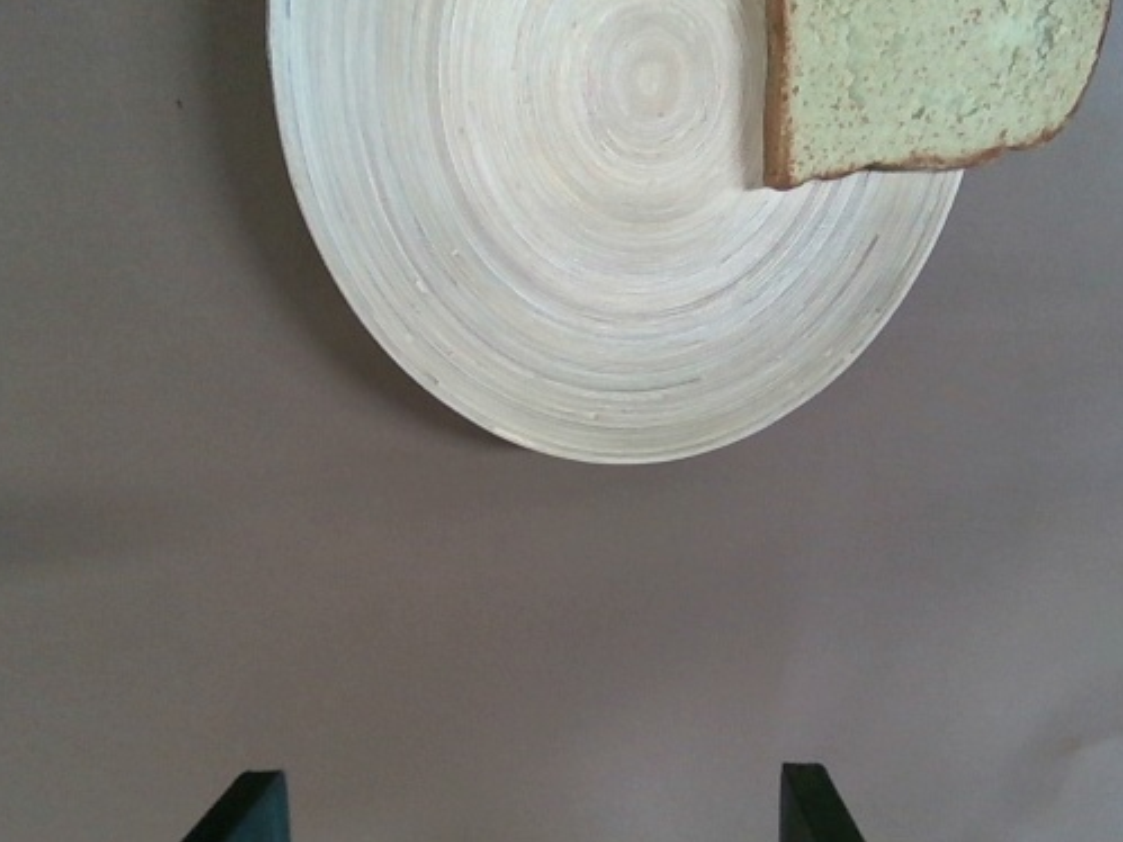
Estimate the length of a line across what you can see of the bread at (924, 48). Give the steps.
Actual size ≈ 14.1 cm
Edges: (768, 48), (1099, 48)
Apparent size = 1099 − 768 = 331 px
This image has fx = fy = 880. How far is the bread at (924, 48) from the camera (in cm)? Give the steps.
Distance from the camera = focal length × actual size ÷ apparent size = 880 × 14.1 ÷ 331 = 37.5 cm
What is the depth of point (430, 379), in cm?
31.9
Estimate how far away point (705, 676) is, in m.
0.500
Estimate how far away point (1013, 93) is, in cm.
36.3
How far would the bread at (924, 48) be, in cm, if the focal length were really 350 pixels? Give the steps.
Distance from the camera = focal length × actual size ÷ apparent size = 350 × 14.1 ÷ 331 = 14.9 cm
